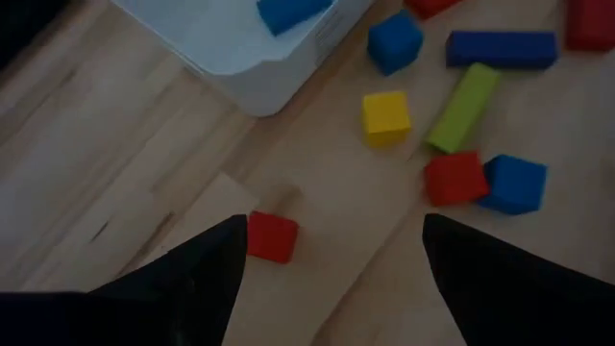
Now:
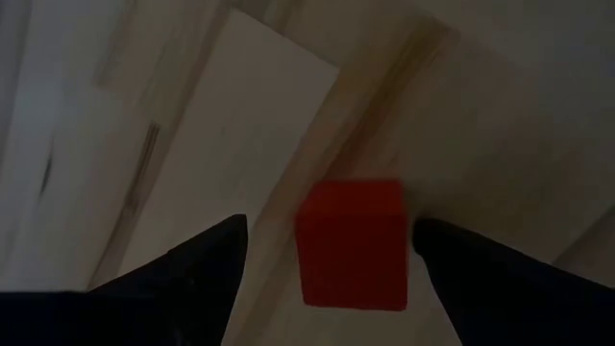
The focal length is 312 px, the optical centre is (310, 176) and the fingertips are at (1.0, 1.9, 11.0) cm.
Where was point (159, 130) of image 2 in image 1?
[174, 215]
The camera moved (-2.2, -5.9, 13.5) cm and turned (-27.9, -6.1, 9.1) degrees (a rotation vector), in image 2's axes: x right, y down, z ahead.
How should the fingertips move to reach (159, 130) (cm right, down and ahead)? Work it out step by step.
Match in image 1: (174, 215)
Lens distortion: small
With the camera's turn undone = (174, 215) rotated by (27.9, 6.1, -9.1) degrees = (203, 79)
Shift in y = 79 - 130 = -51 px
Pixels from centre = 79 - 176 = -97 px
Depth = (focal length * move down - pixels from centre * move ahead) / shift = (312 * (-5.9) - (-97) * 13.5) / (-51) = (-1840.8 - (-1309.5)) / (-51) = -531.3 / (-51) = 10.4 cm
Right of the camera = (x - centre x) * depth / focal length = (159 - 310) * 10.4 / 312 = -5.0 cm
Down from the camera = (y - centre y) * depth / focal length = (130 - 176) * 10.4 / 312 = -1.5 cm
Offset = (right, down, depth) - fingertips = (-5.0, -1.5, 10.4) - (1.0, 1.9, 11.0) = (-6.0, -3.4, -0.6) cm
Between the fingers? no
